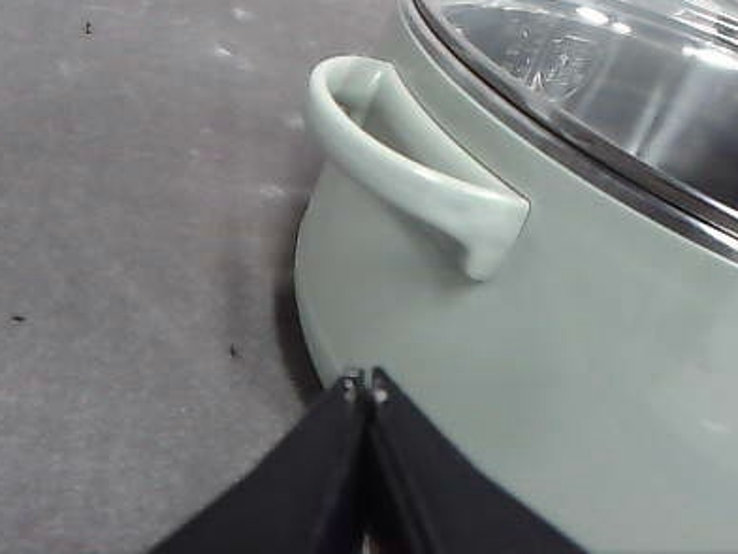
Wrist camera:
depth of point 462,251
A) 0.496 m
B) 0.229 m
B
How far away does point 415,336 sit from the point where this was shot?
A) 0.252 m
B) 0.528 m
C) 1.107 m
A
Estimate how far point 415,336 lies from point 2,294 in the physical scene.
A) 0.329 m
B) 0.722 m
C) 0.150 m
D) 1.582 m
C
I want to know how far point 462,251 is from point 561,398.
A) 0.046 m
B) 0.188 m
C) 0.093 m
A
